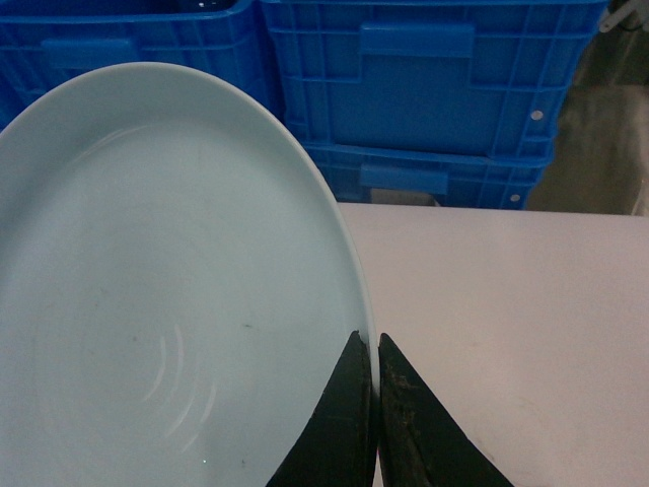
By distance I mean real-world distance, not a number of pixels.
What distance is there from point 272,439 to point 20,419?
0.296ft

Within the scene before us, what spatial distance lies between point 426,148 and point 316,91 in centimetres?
13.8

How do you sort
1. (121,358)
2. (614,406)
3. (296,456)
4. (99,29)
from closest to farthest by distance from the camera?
(296,456), (121,358), (614,406), (99,29)

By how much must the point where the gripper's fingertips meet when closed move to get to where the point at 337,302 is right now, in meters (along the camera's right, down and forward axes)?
(-0.008, -0.010, 0.002)

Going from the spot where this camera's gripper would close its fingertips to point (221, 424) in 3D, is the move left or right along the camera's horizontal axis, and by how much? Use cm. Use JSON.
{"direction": "left", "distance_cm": 4.0}

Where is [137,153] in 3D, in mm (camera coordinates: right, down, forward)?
(-65, -33, 135)

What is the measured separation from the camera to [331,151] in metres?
0.489

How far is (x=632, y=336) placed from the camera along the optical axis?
350mm

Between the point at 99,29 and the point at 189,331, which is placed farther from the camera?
the point at 99,29

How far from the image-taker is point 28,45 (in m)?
0.425

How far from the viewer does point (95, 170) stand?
0.460ft

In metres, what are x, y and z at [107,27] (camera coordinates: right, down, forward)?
(-0.216, -0.216, 0.390)

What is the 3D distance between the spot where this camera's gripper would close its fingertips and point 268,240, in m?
0.040

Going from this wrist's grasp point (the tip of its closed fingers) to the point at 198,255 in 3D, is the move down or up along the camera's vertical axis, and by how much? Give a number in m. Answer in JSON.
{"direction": "up", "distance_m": 0.022}

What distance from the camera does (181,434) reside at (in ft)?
0.394

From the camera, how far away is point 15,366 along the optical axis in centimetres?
13.8

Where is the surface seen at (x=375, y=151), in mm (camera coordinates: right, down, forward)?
(51, -116, 473)

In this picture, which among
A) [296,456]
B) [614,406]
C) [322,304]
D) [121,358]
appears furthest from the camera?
[614,406]

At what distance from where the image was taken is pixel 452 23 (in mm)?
358

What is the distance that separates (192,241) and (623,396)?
1.144 ft

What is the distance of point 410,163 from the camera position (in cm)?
47.5

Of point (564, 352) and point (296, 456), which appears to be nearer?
point (296, 456)

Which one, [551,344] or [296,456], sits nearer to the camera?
[296,456]

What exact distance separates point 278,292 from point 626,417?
0.323m

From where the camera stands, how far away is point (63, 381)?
135 millimetres

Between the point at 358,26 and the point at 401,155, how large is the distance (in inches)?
5.64

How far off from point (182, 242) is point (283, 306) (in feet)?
0.139
